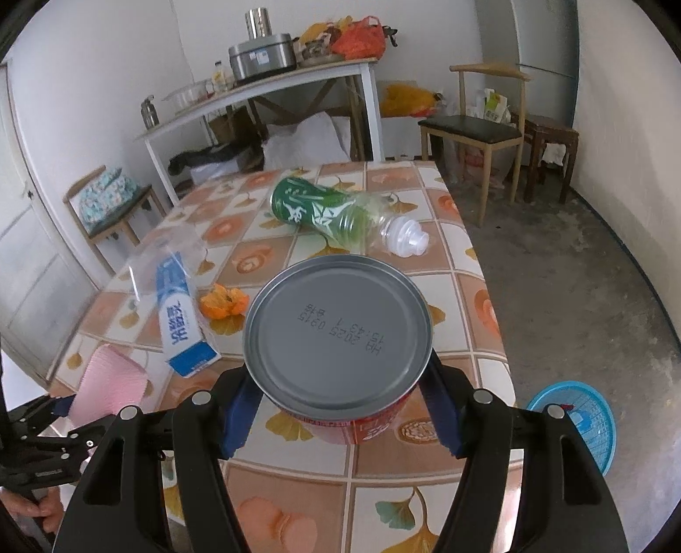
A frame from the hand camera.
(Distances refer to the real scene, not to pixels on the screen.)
As the crow flies, pixel [261, 332] to pixel [403, 326] is 0.04 meters.
Of pixel [261, 332] and pixel [504, 109], the camera is closer to pixel [261, 332].
Of pixel [403, 326] and pixel [272, 51], the camera is farther from pixel [272, 51].
The distance between the lens and pixel [195, 365] is 0.22 meters.
